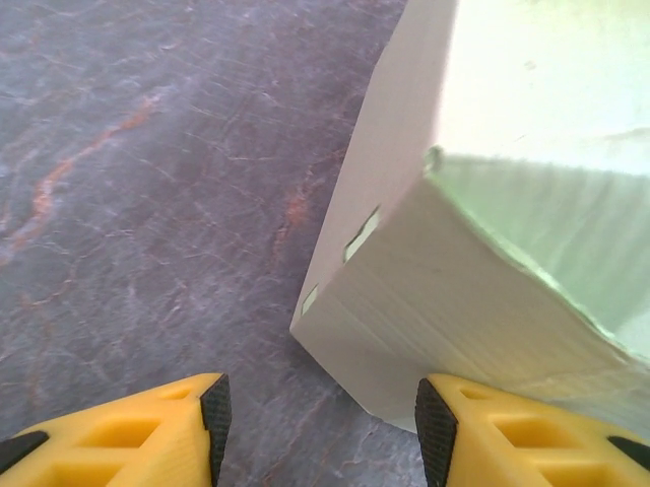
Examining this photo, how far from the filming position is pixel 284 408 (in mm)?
147

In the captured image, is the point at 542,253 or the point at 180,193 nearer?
the point at 542,253

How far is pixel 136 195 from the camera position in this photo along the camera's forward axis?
0.607 ft

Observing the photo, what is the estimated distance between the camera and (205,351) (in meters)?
0.153

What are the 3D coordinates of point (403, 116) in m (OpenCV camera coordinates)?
(0.018, -0.027, 0.084)

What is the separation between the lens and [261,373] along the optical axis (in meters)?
0.152

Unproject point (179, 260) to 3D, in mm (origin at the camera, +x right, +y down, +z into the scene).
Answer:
(-60, 7, 171)

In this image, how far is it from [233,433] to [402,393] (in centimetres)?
6.4

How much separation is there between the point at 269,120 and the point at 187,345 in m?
0.131

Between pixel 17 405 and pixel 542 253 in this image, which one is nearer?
pixel 542 253

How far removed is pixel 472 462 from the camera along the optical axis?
63 millimetres

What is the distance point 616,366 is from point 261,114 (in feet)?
0.661

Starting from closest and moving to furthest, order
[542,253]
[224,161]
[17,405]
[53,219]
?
[542,253]
[17,405]
[53,219]
[224,161]

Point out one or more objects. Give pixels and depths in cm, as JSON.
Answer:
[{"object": "box", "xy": [458, 295], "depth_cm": 7.4}]

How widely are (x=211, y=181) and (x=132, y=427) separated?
0.461 ft

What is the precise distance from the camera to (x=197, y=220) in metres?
0.183

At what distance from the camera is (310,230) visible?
0.189 metres

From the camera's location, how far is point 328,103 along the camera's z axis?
0.780 ft
